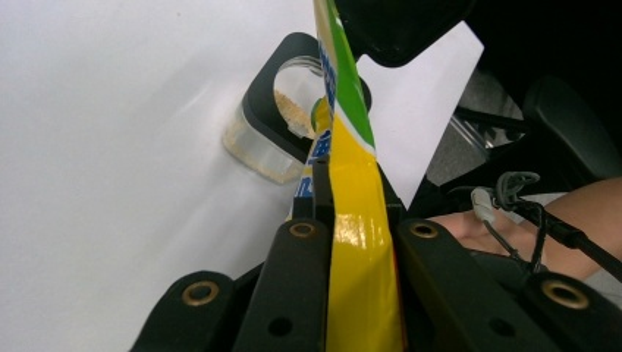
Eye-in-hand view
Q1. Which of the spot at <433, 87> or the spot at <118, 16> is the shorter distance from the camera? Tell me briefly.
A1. Closer: the spot at <118, 16>

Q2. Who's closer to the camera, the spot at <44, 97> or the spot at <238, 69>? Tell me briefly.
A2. The spot at <44, 97> is the nearer one.

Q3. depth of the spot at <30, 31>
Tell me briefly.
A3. Approximately 208 mm.

